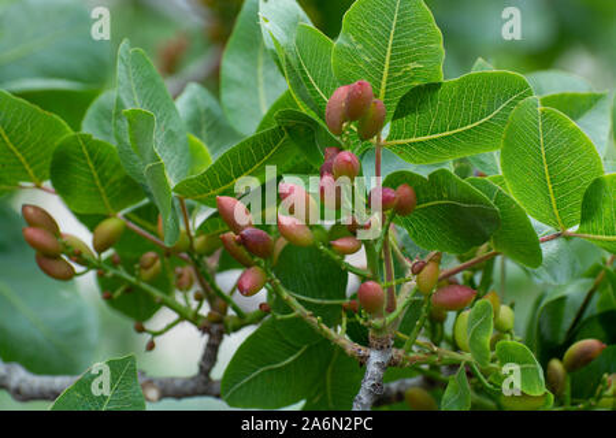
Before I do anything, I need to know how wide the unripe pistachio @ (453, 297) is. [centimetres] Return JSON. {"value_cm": 1.0}
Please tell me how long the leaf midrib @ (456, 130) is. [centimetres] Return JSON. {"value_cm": 6.5}
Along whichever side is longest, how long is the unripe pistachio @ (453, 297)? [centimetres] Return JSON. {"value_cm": 1.8}
